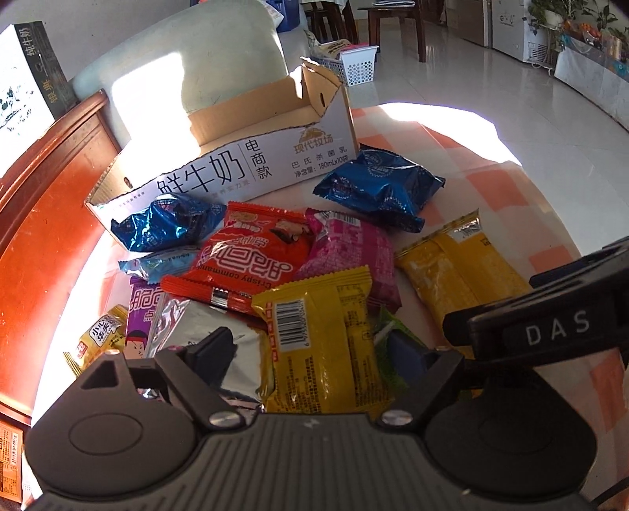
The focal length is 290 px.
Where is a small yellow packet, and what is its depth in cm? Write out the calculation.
Pixel: (319, 332)
Edges: (270, 354), (372, 340)
Size in pixels = √((372 − 270)² + (354 − 340)²) = 103 px
True size ≈ 5.0 cm
Depth = focal length × true size / size in pixels = 290 × 5.0 / 103 = 14.1 cm
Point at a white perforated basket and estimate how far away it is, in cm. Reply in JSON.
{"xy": [354, 64], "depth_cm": 121.7}
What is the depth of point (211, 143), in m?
0.40
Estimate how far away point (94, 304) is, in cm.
25.6
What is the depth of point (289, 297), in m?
0.15
